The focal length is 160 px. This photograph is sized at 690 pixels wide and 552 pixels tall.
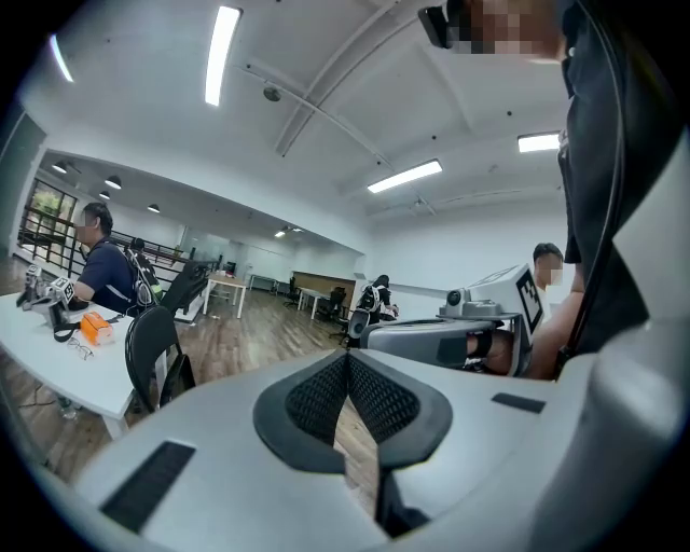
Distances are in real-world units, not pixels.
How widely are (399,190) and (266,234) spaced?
5193 mm

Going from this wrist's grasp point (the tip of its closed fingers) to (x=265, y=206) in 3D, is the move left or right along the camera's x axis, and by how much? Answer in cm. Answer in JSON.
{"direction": "left", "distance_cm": 146.7}

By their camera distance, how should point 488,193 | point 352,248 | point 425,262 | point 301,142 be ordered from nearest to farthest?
point 488,193 → point 301,142 → point 425,262 → point 352,248

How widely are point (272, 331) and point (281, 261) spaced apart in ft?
13.366

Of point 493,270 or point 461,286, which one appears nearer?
point 493,270

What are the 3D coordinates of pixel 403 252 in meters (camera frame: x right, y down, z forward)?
(1.310, -0.412, 3.530)

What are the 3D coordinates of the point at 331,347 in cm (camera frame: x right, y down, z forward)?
(-26.9, 145.6, 289.2)

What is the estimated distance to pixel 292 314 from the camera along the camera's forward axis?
15.824ft

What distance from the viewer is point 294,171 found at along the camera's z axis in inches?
116.29

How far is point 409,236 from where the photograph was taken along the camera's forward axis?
3.501 metres

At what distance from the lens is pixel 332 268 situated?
219.33 inches

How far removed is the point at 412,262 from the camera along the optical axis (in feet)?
10.910

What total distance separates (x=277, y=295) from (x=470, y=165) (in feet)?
23.877

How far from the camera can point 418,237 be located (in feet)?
10.852

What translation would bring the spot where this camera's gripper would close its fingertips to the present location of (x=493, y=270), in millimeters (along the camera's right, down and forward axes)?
(2383, -68, 1986)

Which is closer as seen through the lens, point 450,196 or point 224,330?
point 224,330

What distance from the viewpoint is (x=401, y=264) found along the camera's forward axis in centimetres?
352.0

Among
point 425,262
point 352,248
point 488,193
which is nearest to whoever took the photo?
point 488,193

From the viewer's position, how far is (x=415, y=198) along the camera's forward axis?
309.1 cm

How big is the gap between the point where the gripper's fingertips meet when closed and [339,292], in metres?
4.533

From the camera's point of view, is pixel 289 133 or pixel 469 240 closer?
pixel 289 133

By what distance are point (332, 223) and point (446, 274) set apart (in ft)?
8.530

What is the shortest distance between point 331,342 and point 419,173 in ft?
10.928

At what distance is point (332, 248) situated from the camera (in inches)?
229.38

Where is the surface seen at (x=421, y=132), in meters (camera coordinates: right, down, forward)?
(1.053, -1.949, 1.731)

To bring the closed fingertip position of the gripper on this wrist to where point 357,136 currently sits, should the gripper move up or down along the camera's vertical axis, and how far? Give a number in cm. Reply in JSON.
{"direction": "up", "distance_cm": 183.2}

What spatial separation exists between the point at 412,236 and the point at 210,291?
233.44 inches
